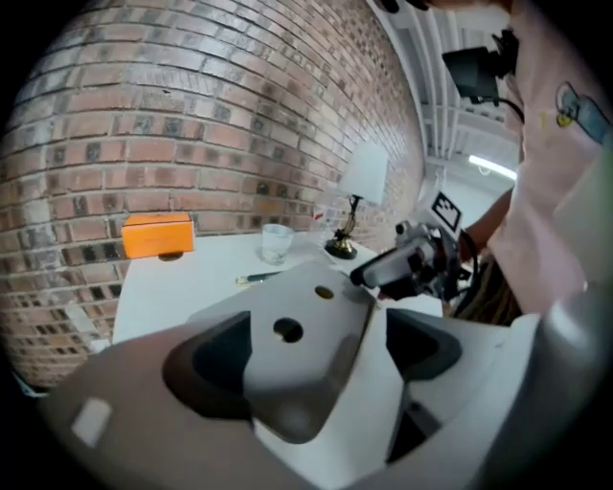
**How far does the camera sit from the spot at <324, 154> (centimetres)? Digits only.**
56.6

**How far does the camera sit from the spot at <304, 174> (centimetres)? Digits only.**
54.3

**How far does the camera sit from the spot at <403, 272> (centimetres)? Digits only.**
15.4

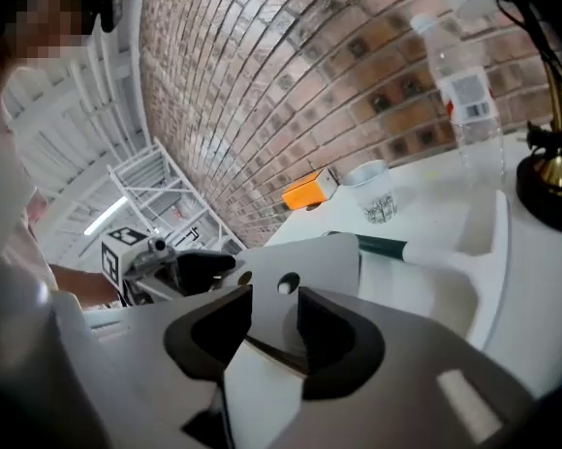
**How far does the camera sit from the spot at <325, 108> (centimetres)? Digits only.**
31.0

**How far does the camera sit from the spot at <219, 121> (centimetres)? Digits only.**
55.0

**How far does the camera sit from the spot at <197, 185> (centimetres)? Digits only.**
133.0

